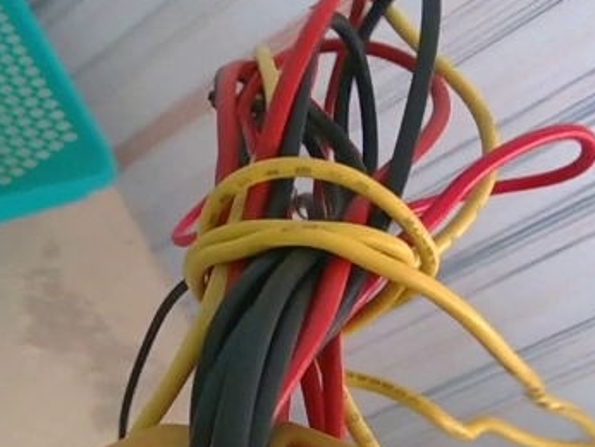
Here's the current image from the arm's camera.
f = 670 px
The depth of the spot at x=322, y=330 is 85 millimetres.
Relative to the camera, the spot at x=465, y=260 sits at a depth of 727 millimetres.
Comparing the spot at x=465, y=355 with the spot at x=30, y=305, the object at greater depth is the spot at x=465, y=355.
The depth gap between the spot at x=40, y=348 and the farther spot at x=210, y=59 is 251 millimetres.
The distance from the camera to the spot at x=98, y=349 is 571 millimetres.
